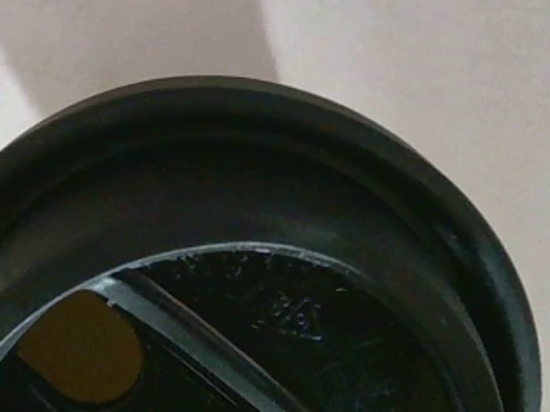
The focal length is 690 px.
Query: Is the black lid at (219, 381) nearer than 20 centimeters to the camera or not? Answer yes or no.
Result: yes
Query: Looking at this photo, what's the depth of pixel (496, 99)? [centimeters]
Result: Close to 19.7 centimeters.
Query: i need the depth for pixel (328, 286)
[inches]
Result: Roughly 3.2 inches from the viewpoint.
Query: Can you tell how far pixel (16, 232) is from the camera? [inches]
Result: Roughly 3.3 inches from the viewpoint.
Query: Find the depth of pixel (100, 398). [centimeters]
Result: The camera is 8.6 centimeters from pixel (100, 398).
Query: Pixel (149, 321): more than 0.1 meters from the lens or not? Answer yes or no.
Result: no
